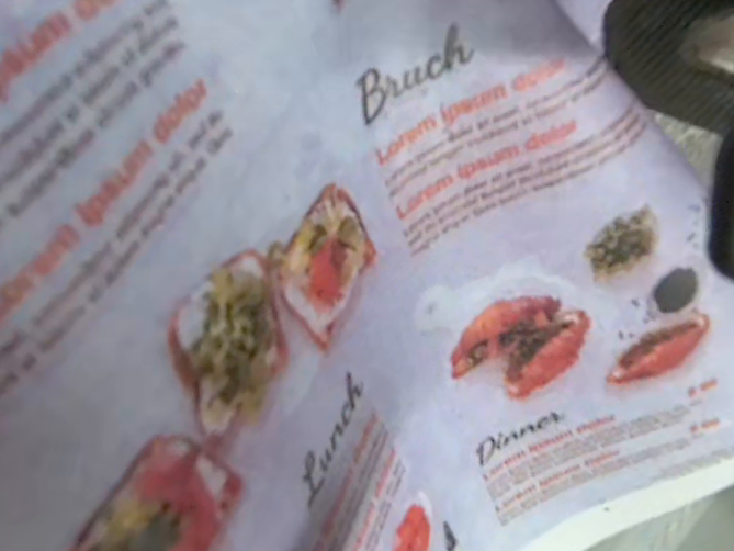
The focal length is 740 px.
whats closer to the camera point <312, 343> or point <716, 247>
point <716, 247>
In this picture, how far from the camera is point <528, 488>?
13.9 cm
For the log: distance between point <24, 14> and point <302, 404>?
5.9 cm
